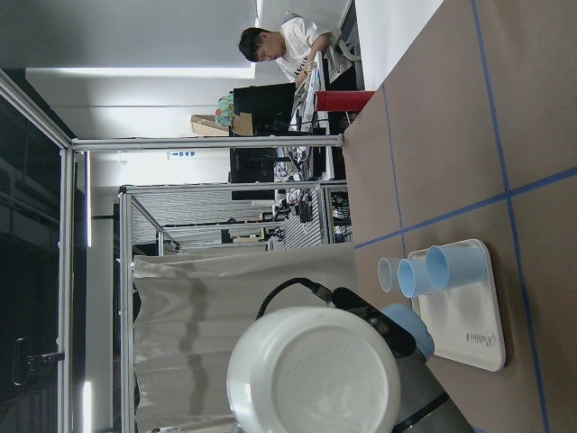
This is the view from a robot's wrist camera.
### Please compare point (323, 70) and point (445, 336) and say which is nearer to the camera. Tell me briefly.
Point (445, 336) sits closer.

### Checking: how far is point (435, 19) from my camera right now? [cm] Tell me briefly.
About 83.0 cm.

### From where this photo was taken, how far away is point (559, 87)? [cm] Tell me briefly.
I'd estimate 53.7 cm.

